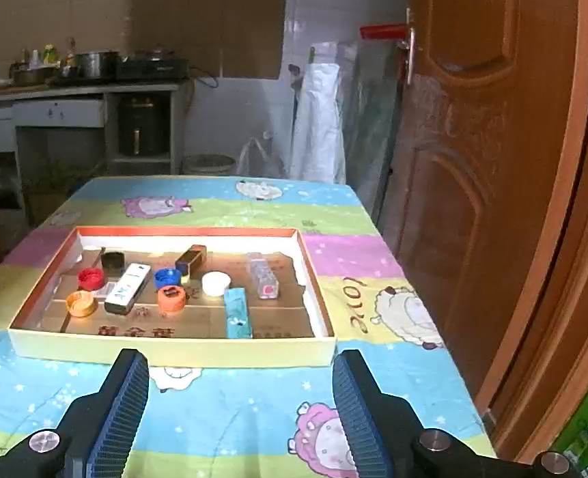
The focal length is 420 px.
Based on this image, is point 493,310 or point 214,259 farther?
point 493,310

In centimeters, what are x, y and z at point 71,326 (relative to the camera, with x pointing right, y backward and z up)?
(-22.0, -37.2, -8.8)

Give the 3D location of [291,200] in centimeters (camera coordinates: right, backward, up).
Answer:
(-0.5, -76.2, 7.0)

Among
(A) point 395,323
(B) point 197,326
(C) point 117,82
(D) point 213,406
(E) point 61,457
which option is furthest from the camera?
(C) point 117,82

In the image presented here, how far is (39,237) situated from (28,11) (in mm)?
2245

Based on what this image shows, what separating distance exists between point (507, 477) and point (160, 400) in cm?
29.4

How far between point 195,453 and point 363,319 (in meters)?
0.235

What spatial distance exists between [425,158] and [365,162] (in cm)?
79.3

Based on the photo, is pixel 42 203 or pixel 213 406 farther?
pixel 42 203

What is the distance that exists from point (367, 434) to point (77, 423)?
0.065m

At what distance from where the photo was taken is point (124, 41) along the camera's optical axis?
6.755ft

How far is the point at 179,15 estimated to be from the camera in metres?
2.052

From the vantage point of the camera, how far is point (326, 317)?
1.296 ft

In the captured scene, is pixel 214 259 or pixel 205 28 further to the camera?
pixel 205 28

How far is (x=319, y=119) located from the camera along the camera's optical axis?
1666mm

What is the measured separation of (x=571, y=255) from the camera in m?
0.565

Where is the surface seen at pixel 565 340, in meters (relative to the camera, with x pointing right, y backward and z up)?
(0.444, -0.566, -0.157)

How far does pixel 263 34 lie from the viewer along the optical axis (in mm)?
2169

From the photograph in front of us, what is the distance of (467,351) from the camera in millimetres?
820

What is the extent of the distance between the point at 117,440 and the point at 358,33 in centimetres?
252.2

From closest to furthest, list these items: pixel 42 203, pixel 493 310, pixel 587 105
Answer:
1. pixel 587 105
2. pixel 493 310
3. pixel 42 203

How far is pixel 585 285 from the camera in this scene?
53.0 centimetres

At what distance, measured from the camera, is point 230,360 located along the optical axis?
35.0 centimetres
